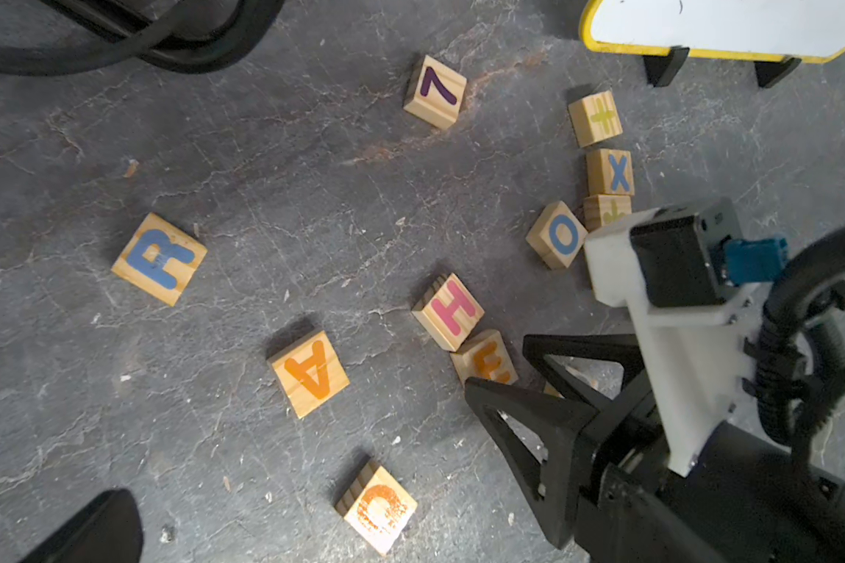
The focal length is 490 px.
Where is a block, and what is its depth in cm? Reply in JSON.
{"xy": [159, 260], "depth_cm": 21.8}
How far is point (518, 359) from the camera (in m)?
0.307
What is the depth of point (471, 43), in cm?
32.0
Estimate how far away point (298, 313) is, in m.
0.255
